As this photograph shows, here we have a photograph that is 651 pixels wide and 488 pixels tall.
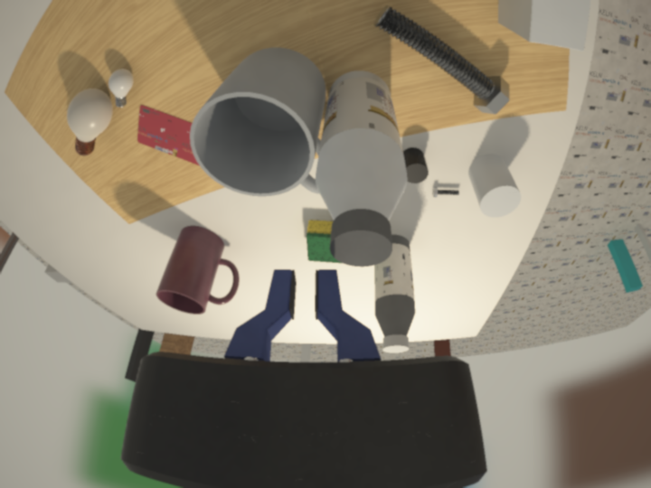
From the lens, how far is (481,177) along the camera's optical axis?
25.6cm

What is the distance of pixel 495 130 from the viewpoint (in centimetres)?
23.9

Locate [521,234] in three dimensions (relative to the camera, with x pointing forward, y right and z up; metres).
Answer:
(0.355, 0.275, 0.013)

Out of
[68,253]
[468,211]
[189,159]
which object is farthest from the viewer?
[68,253]

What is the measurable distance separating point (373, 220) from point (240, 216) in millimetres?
279

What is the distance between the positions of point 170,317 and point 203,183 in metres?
0.603

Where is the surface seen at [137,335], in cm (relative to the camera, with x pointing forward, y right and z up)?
(219.1, -166.8, -81.6)

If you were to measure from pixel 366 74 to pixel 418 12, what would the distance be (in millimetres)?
67

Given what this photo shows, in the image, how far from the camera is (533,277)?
2.073m

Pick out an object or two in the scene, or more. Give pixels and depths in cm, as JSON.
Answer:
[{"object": "bottle", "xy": [361, 168], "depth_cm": 14.5}, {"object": "bolt", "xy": [448, 61], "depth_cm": 17.5}, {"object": "cap", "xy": [415, 165], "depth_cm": 25.7}, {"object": "mug", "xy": [259, 128], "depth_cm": 25.8}, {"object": "card", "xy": [165, 133], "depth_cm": 27.0}, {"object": "cylinder", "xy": [494, 186], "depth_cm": 23.9}]

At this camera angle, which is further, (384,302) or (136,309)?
(136,309)

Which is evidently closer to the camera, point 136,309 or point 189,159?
point 189,159

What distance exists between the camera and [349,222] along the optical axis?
13.3 cm

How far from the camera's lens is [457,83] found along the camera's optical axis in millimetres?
209

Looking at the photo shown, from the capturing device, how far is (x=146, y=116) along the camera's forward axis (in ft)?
0.824

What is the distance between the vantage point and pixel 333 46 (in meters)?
0.197

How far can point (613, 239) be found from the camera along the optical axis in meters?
1.557

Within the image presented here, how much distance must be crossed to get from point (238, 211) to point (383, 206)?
26.7cm
